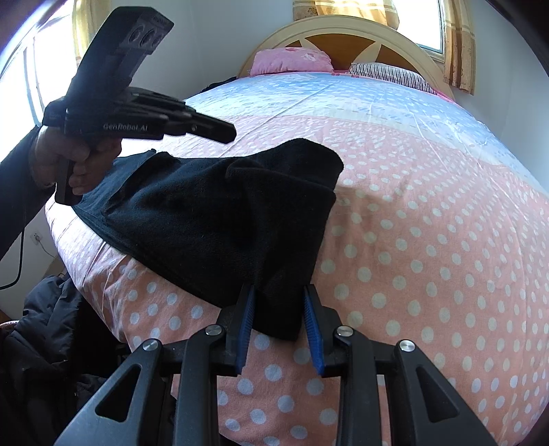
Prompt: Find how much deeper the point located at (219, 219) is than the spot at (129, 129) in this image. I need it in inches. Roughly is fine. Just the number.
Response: 2

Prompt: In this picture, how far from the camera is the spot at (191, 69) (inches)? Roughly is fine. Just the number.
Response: 60

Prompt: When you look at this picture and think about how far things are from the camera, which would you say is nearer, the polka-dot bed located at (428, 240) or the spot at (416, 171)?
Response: polka-dot bed located at (428, 240)

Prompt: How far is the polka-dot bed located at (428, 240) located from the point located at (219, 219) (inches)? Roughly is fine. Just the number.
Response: 6

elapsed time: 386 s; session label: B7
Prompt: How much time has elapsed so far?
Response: So far, 386 seconds have elapsed.

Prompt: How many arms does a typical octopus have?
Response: Eight arms

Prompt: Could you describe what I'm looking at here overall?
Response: This is a bedroom with a large bed covered in a spotted sheet, with pillows by a curved headboard and curtained windows behind. A dark piece of clothing lies on the bed, with black gripper jaws at the bottom of the view. On the left, a person's hand is holding another black gripping device.

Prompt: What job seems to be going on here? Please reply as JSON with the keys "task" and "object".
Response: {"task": "handling or folding clothing", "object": "dark garment"}

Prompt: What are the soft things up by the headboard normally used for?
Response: Resting your head

